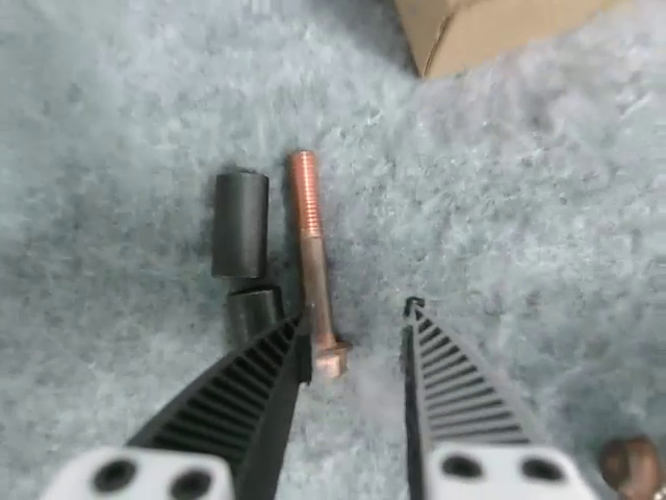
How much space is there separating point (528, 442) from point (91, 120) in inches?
6.61

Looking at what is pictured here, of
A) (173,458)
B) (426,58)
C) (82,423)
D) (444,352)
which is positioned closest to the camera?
(173,458)

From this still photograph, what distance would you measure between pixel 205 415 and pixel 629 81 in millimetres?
165

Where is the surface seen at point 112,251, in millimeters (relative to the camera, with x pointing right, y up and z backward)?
(-78, -1, -166)

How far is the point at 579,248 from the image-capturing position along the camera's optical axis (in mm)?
156

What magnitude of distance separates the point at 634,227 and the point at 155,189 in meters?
0.162

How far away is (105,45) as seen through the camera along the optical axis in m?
0.168

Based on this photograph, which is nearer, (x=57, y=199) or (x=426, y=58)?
(x=426, y=58)

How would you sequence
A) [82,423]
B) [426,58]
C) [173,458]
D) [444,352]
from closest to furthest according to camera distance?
[173,458]
[444,352]
[426,58]
[82,423]

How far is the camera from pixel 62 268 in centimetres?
16.7

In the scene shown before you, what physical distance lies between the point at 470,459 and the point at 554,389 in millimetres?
100

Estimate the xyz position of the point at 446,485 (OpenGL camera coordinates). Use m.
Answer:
(0.016, -0.034, -0.068)

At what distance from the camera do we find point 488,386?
0.091m

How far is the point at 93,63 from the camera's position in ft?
0.552

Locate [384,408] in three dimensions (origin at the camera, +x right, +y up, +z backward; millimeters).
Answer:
(17, -54, -159)

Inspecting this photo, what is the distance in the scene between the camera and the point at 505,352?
0.157m

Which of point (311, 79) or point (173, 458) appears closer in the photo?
point (173, 458)

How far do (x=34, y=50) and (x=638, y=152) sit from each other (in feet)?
0.701

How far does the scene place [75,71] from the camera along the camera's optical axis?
0.169 meters

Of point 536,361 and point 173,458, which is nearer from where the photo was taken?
point 173,458

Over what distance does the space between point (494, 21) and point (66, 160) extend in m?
0.147

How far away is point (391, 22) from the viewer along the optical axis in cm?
16.2

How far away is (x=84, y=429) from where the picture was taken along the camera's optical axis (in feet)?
0.542
